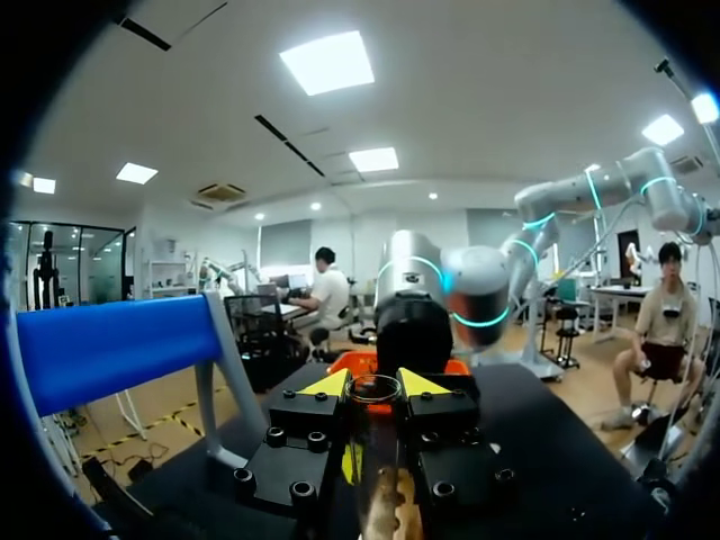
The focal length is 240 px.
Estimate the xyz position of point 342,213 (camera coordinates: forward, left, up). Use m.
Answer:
(5.329, 0.678, 1.576)

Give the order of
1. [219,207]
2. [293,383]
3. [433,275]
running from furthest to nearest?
[219,207]
[293,383]
[433,275]

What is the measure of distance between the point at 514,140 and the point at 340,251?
426.6 cm

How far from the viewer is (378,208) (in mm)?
5169

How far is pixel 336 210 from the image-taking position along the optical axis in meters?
5.097

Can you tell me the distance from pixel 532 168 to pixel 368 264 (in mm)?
3878

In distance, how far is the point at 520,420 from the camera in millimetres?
339

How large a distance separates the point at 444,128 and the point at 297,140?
167.4 cm

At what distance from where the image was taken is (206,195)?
3.267 m

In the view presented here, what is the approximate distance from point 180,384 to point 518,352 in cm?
372.4

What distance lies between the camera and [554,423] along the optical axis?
0.290 metres

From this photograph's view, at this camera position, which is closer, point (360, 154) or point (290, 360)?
point (290, 360)

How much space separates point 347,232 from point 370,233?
0.560 m

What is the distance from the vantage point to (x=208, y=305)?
21.2 centimetres

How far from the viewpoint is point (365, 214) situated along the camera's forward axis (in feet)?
17.580

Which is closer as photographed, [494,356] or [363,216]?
[494,356]

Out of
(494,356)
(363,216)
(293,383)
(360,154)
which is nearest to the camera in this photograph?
(293,383)

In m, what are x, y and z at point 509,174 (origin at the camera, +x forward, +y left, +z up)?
(3.190, -2.256, 1.759)

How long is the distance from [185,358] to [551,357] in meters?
3.121

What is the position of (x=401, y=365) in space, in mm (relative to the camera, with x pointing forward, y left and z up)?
(209, -27, -76)

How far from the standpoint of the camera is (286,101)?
159.0cm

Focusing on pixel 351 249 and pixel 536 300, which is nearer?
pixel 536 300

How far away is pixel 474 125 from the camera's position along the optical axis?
204.1 centimetres
